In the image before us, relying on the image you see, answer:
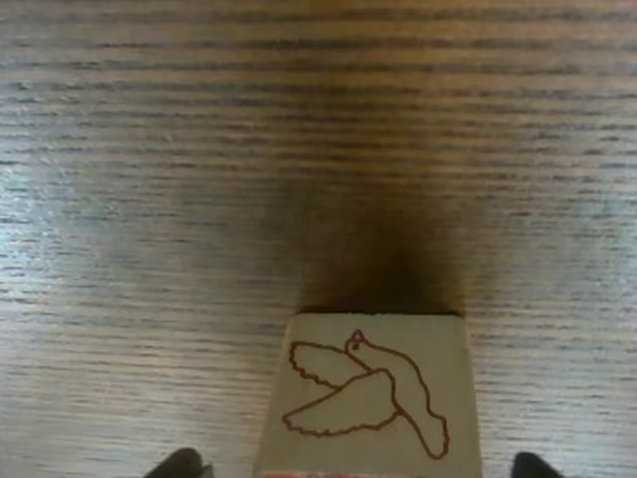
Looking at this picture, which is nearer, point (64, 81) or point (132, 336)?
point (64, 81)

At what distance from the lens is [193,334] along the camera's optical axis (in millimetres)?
106

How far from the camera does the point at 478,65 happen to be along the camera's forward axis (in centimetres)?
7.2

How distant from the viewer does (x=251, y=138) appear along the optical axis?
0.269 feet

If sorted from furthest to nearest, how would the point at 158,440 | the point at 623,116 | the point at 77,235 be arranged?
the point at 158,440 > the point at 77,235 > the point at 623,116

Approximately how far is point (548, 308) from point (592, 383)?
0.066ft

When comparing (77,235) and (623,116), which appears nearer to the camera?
(623,116)

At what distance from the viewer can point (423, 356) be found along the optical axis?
0.088 m

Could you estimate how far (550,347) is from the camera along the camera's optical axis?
3.83 inches

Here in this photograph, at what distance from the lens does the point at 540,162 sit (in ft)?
0.257

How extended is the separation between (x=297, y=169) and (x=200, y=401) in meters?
0.057

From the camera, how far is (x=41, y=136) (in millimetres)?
86

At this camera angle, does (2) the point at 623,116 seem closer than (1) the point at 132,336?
Yes

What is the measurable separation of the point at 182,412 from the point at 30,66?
71mm

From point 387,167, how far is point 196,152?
0.027m

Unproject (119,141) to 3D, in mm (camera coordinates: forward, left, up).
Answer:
(85, 28, 13)

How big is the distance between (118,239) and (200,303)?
0.017 m

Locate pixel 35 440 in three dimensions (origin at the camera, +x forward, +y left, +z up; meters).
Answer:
(0.132, 0.062, -0.044)

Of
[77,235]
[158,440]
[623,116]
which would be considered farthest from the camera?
[158,440]

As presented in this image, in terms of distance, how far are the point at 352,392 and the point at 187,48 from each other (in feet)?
0.166

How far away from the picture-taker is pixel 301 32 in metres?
0.073

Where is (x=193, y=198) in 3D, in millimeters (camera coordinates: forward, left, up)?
(89, 18, 6)

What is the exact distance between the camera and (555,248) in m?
0.086
